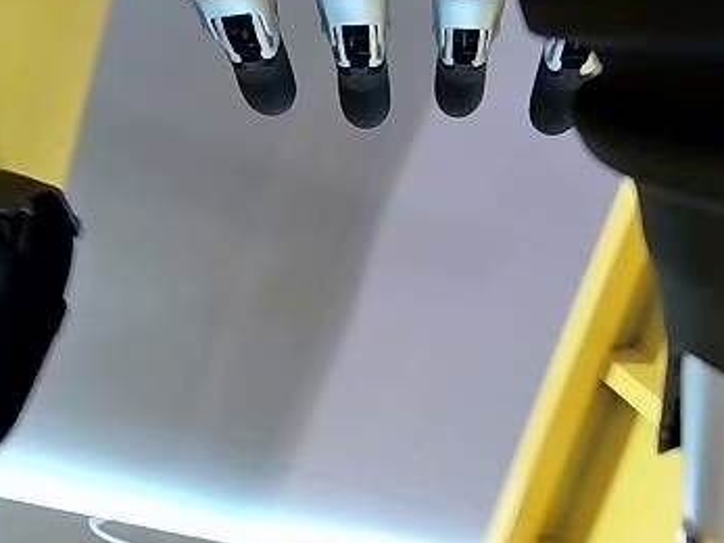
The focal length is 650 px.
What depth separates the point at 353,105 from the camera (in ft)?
0.642

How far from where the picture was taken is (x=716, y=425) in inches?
2.74

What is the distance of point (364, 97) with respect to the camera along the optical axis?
0.636ft

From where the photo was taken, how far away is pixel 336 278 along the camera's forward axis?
705 mm

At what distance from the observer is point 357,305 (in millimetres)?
716

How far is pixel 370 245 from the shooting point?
2.308 feet

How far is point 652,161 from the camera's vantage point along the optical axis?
61mm

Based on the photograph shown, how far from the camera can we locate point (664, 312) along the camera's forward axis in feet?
0.235
